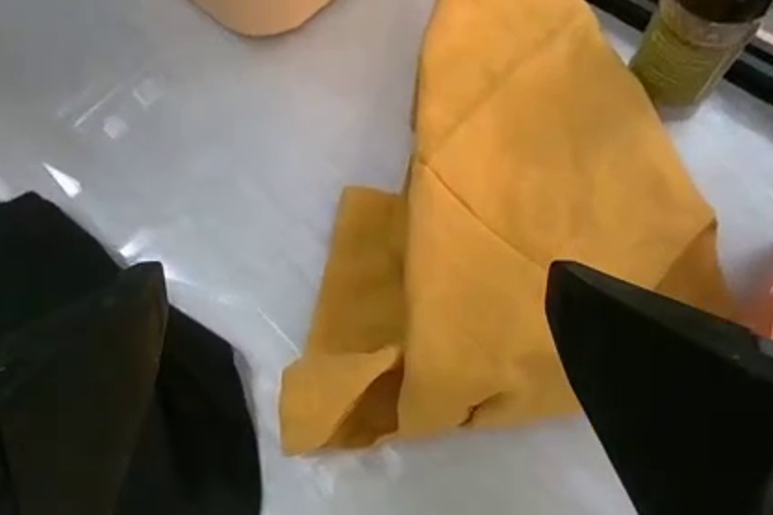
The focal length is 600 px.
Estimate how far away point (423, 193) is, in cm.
29.9
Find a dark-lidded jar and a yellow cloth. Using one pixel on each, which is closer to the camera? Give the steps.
Dark-lidded jar: at (720, 6), depth: about 26.0 cm
Yellow cloth: at (538, 200), depth: about 29.2 cm
Depths: 26.0 < 29.2
Closer to the camera: dark-lidded jar
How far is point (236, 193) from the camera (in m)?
0.37
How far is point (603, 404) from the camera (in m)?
0.09
